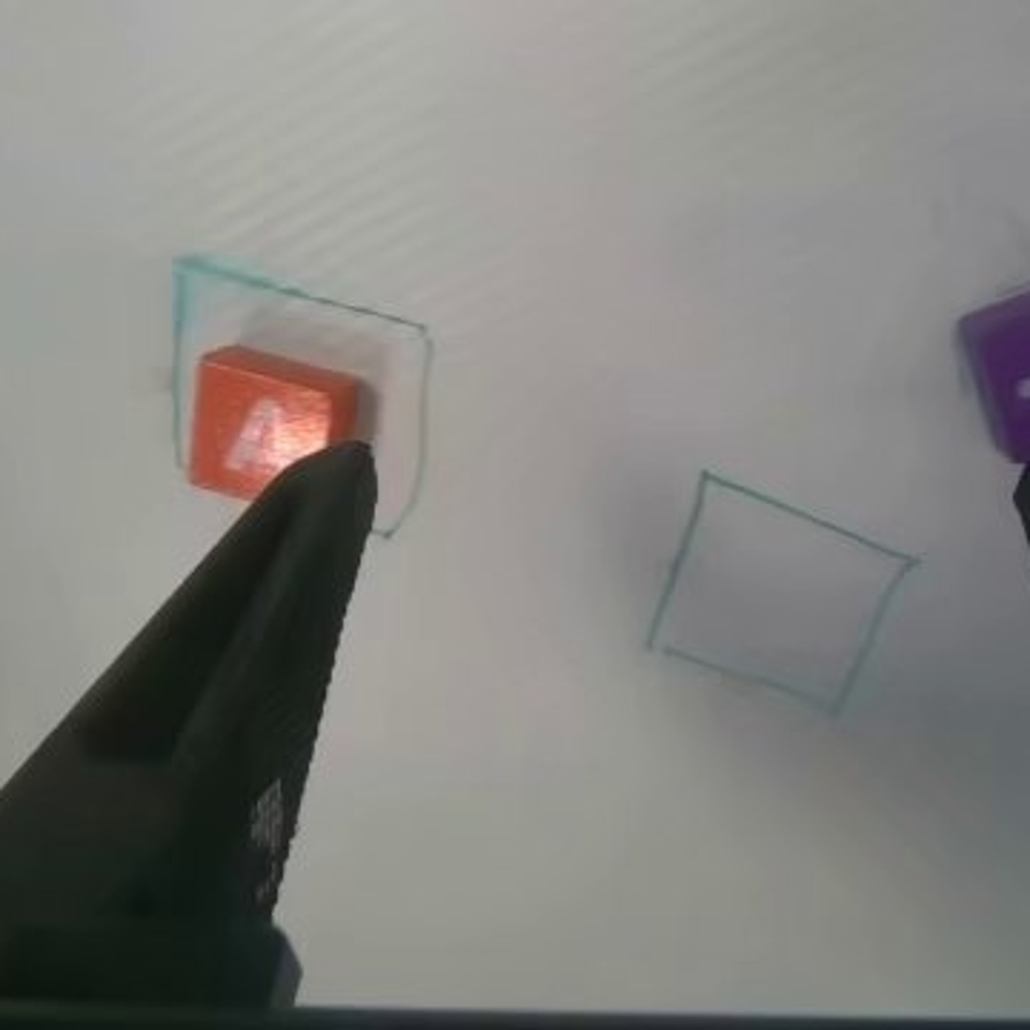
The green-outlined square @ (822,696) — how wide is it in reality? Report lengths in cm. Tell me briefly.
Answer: Looks like 5.1 cm.
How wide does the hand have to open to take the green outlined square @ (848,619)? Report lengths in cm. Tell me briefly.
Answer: Maybe 5.2 cm.
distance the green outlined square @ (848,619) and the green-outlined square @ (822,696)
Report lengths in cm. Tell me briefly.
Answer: That's roughly 2.1 cm.
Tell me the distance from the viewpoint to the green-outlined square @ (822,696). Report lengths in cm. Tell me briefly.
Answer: The depth is 22.5 cm.
